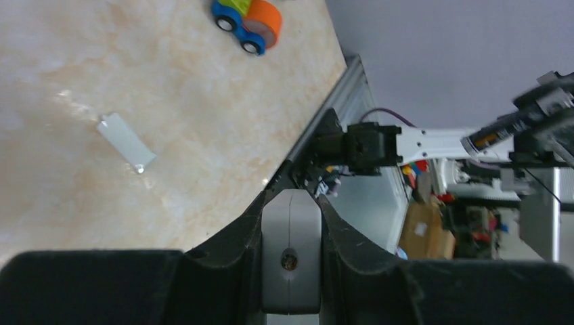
From the look of it, the spot at pixel (301, 75) is 535mm from the camera.
The straight-line distance between the spot at pixel (369, 91) and the spot at pixel (184, 49) is 564mm.
The spot at pixel (219, 80) lies at roughly 382mm from the camera.
From the look of it, the spot at pixel (184, 49) is 340mm from the camera.
From the look of it, the spot at pixel (169, 166) is 324mm from the camera.
